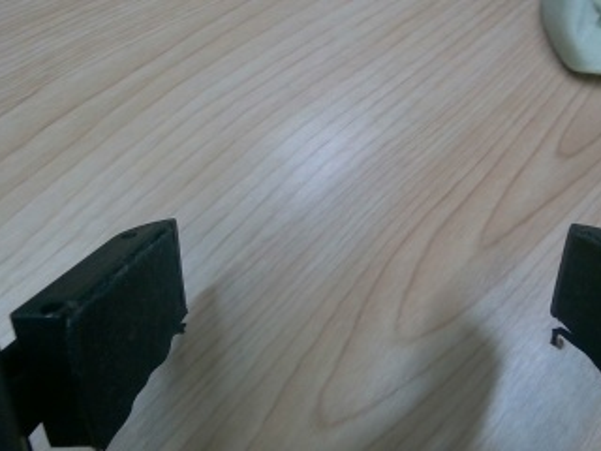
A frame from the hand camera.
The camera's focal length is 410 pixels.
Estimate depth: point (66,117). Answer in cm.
It's 13.2 cm away.
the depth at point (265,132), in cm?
13.3 cm.
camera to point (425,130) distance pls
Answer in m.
It's about 0.136 m away.
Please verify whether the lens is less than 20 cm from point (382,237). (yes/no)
yes
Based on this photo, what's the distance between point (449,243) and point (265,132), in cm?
roughly 6.7 cm
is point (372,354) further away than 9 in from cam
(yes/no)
no
